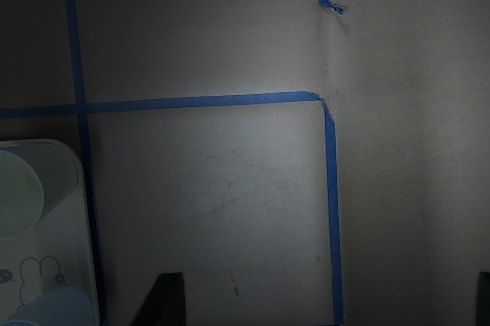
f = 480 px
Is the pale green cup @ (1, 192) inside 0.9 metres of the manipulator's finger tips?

yep

